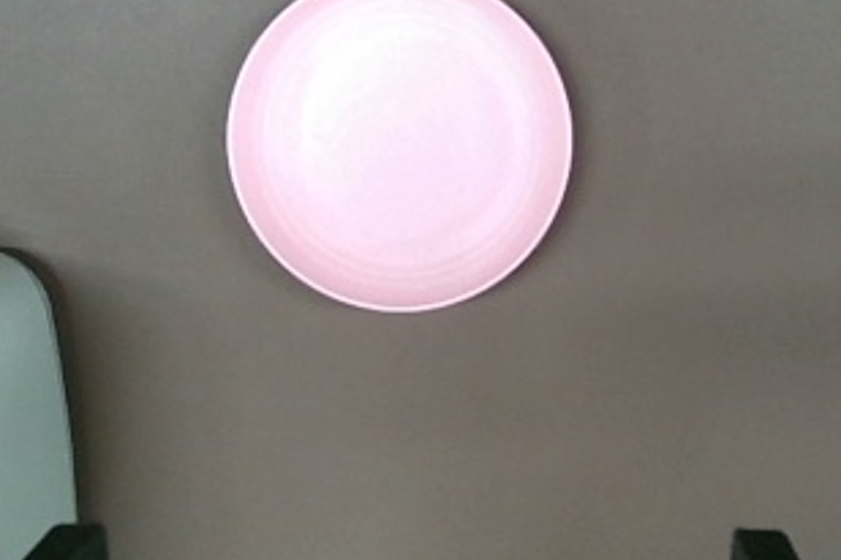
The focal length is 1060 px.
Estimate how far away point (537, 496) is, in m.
0.659
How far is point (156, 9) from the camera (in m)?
0.623
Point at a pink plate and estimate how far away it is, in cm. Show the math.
Location: (401, 126)
Endpoints: (229, 140), (570, 140)
Size in the image = 570 - 229 = 341 px
Real size ≈ 19.7 cm
Depth = focal length · real size / size in the image = 1060 · 19.7 / 341 = 61.2 cm
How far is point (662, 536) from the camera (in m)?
0.661
